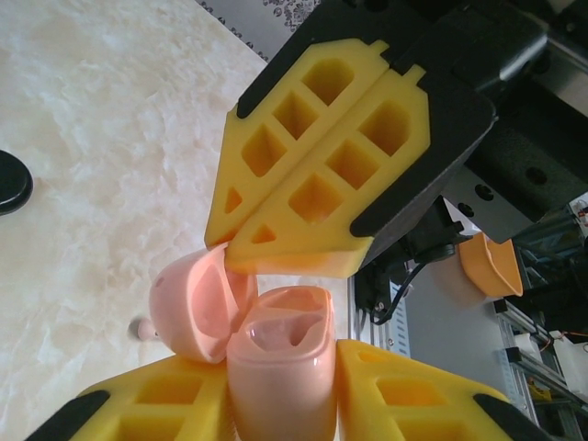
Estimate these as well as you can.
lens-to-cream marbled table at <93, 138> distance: 13 inches.
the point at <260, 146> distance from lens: 4 inches.
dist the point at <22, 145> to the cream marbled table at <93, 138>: 2 inches.
